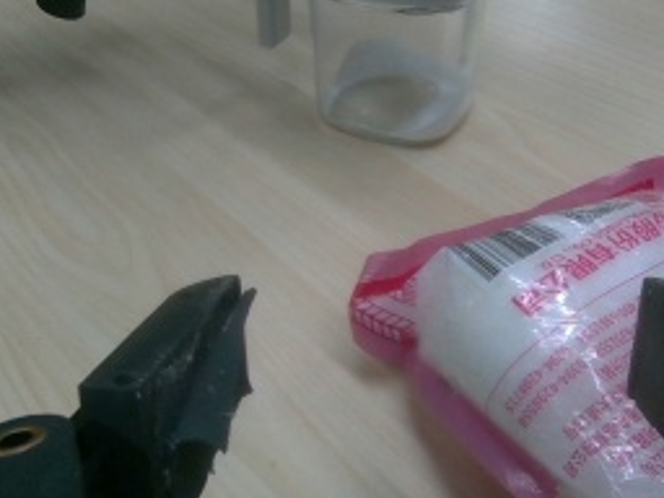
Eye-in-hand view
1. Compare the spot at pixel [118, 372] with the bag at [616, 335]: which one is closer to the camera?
spot at pixel [118, 372]
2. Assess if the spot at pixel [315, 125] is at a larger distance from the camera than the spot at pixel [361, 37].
yes
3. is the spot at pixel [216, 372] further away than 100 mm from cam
no
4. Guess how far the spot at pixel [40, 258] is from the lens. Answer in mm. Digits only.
231
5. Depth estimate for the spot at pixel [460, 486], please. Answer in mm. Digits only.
155
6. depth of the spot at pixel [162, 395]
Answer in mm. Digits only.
67
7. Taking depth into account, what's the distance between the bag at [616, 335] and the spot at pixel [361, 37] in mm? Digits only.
174
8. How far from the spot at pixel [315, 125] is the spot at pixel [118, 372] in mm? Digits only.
238
